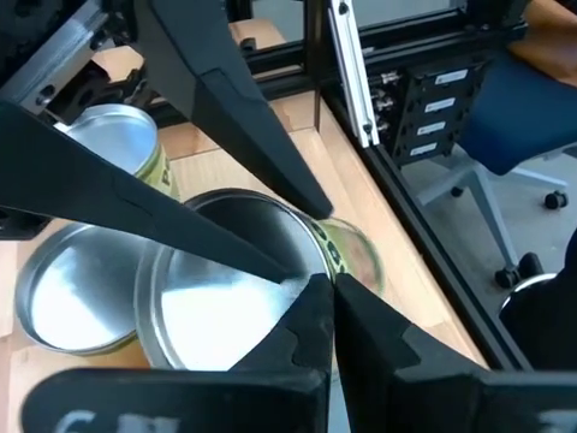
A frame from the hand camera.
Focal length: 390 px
### Which sits in front relative to the camera, the spot at pixel (480, 98) or the spot at pixel (352, 290)?
a. the spot at pixel (480, 98)
b. the spot at pixel (352, 290)
b. the spot at pixel (352, 290)

### how far past the spot at pixel (53, 182) is the spot at pixel (83, 294), depth-wise
a. 85 millimeters
b. 40 millimeters
c. 9 millimeters
d. 19 millimeters
a. 85 millimeters

### The spot at pixel (206, 292) — depth?
a. 12 millimeters
b. 55 millimeters
c. 26 millimeters
d. 119 millimeters
d. 119 millimeters

### How far does the camera sit from the spot at pixel (219, 19)?
a. 98 millimeters
b. 146 millimeters
a. 98 millimeters

